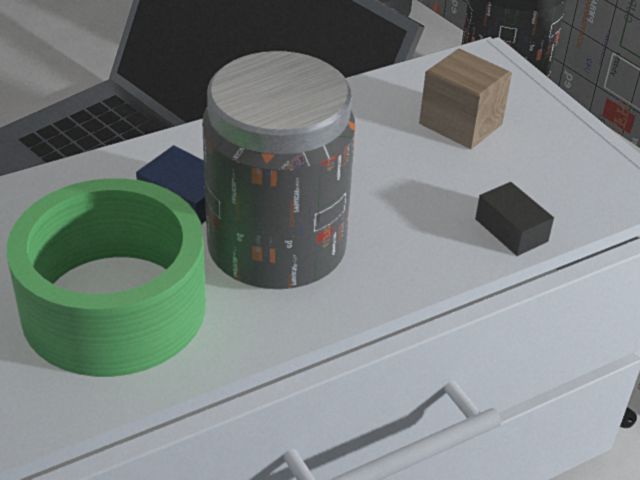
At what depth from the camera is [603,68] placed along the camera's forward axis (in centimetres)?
118.2

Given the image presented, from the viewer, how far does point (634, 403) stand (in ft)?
2.75

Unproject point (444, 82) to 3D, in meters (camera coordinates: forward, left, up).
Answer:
(0.669, -0.076, 0.096)

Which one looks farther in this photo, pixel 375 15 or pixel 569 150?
pixel 375 15

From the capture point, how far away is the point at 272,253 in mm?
561

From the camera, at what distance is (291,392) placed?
0.55 metres

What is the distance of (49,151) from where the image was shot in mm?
1017

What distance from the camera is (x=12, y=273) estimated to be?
0.52m

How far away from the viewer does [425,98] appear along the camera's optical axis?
2.251 feet

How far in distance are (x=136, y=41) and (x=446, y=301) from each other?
0.60 m

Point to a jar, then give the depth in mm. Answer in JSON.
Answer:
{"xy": [278, 169], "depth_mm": 524}

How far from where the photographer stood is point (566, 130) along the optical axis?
0.70 m

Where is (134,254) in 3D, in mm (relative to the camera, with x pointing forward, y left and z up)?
(598, 101, -8)

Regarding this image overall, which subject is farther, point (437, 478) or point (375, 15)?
point (375, 15)

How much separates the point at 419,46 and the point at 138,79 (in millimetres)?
316

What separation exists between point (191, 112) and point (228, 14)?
10.1cm

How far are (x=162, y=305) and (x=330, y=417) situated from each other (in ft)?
0.39

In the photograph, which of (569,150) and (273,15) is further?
(273,15)
